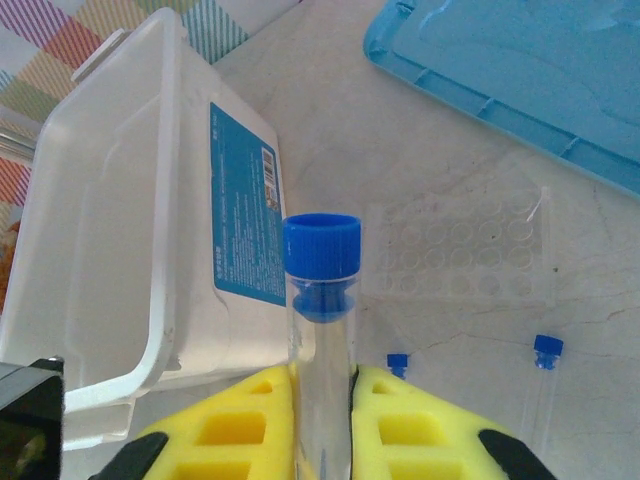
Input: How far into the scene is point x=534, y=412, counting from the camera, in centimeters? Number only.
Output: 25.4
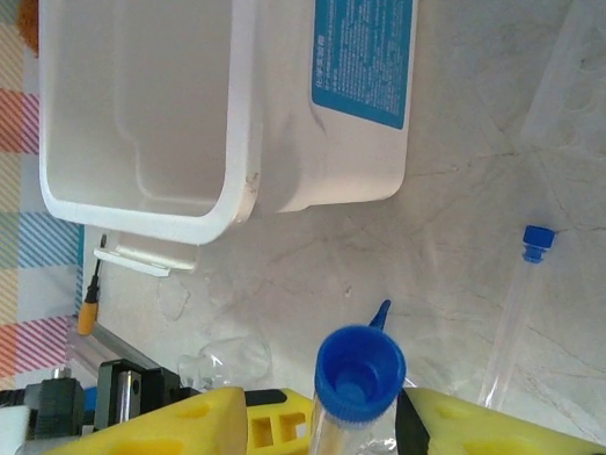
Input: How far into the scene is point x=121, y=199, counting from the camera, in centimeters? Number only.
Output: 36.2
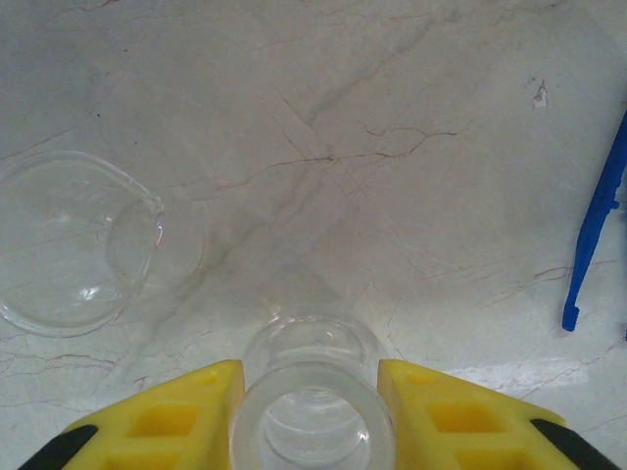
Input: How far into the scene is point x=30, y=383, counting from the camera, in centimeters? Number only.
Output: 15.8
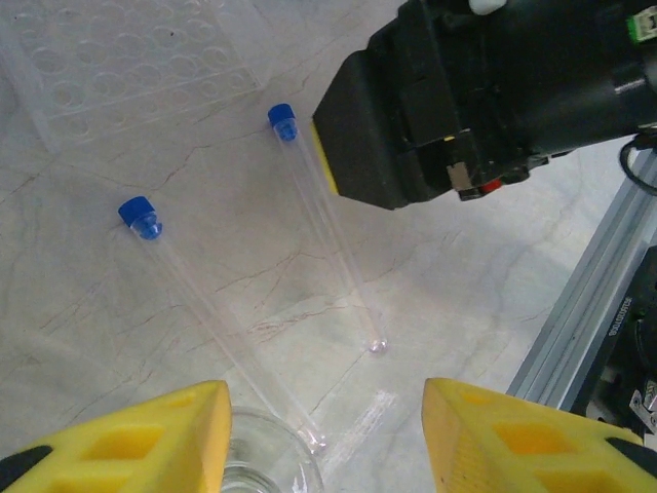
Input: How far into the scene is point x=54, y=327, counting from the camera, in centimeters? Number only.
Output: 18.5
